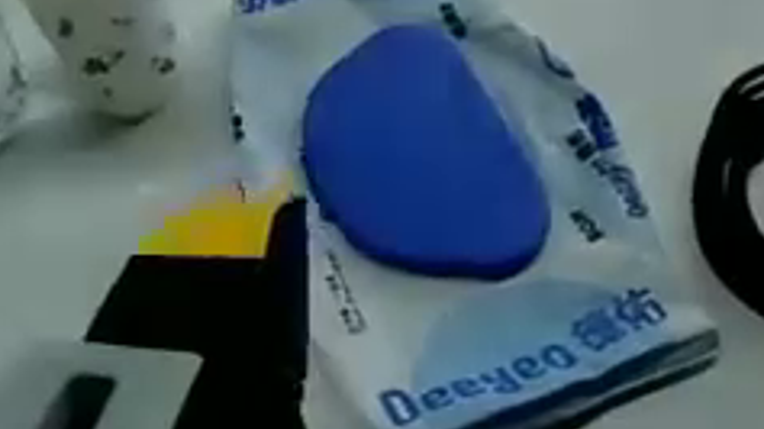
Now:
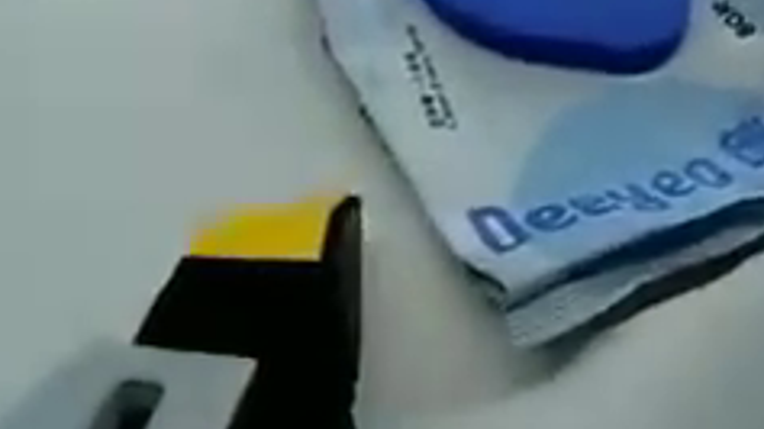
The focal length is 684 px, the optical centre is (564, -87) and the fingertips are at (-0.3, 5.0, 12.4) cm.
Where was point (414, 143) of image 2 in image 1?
[335, 345]
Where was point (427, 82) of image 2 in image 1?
[343, 298]
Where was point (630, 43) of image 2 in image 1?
[497, 256]
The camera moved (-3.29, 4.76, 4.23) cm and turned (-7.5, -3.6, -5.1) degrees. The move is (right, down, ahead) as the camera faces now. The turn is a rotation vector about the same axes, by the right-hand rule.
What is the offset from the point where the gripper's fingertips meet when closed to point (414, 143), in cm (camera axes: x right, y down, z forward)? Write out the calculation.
Match in image 1: (335, 345)
Lens distortion: too large to triangulate
Estimated depth ≈ 13.7 cm
Right of the camera ≈ -3.2 cm
Down from the camera ≈ 4.9 cm
From the fingertips = (right, down, depth) - fingertips = (-3.2, 4.9, 13.7) - (-0.3, 5.0, 12.4) = (-2.9, -0.1, 1.3) cm
Would the fingertips close on that exact spot? maybe
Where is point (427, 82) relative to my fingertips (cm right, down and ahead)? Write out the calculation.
Match in image 1: (343, 298)
Lens distortion: too large to triangulate
Estimated depth ≈ 15.1 cm
Right of the camera ≈ -3.1 cm
Down from the camera ≈ 3.9 cm
From the fingertips = (right, down, depth) - fingertips = (-3.1, 3.9, 15.1) - (-0.3, 5.0, 12.4) = (-2.8, -1.1, 2.7) cm
Would the fingertips close on that exact spot? no
